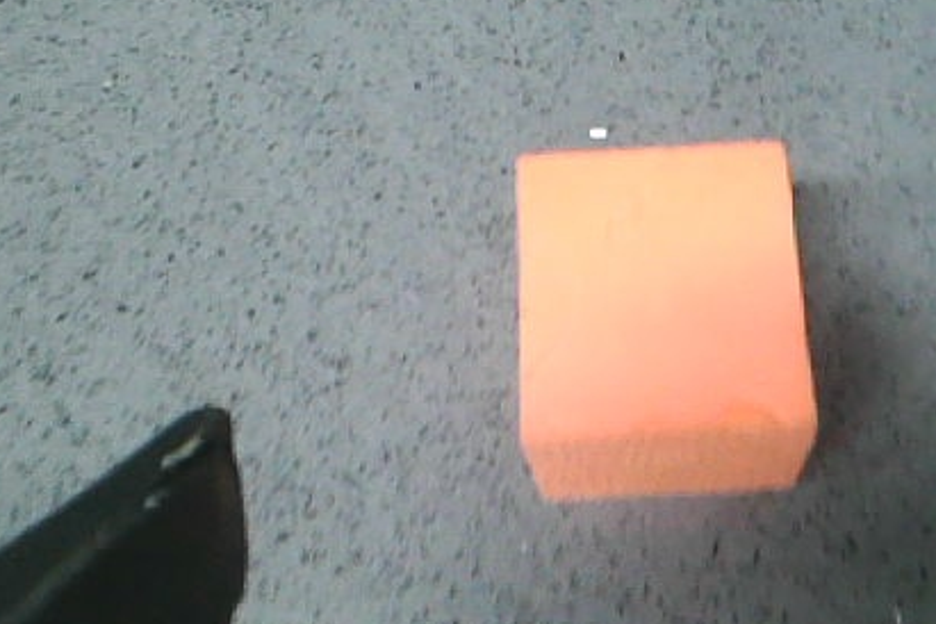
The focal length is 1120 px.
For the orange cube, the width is 5.9 cm.
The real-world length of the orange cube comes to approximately 8.3 cm.
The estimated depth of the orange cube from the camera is 22.9 cm.
